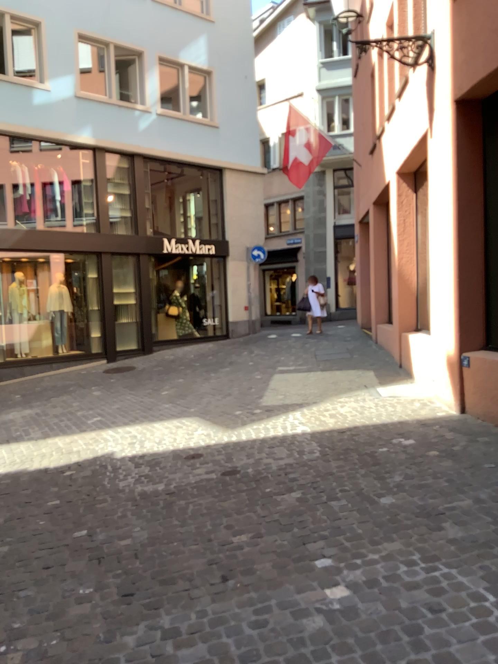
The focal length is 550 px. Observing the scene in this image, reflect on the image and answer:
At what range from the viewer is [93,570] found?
3156 millimetres

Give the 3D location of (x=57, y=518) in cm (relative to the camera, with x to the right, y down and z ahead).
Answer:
(-142, 139, 407)

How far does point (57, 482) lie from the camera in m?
4.93

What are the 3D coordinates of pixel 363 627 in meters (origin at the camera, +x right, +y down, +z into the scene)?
(0.48, 1.26, 2.34)

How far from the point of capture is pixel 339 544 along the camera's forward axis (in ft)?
10.3

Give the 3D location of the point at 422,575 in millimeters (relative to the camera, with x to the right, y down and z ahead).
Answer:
(845, 1202, 2695)

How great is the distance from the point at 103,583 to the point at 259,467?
1.92m

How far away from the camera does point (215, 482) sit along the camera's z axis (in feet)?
14.6

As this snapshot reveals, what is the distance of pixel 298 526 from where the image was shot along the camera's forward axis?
344cm

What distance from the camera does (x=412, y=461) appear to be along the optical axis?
14.4 feet

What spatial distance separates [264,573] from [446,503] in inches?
53.4

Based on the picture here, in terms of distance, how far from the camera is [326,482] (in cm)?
415

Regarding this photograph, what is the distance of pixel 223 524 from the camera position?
362 centimetres

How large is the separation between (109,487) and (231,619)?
239cm

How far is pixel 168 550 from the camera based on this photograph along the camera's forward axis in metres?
3.32
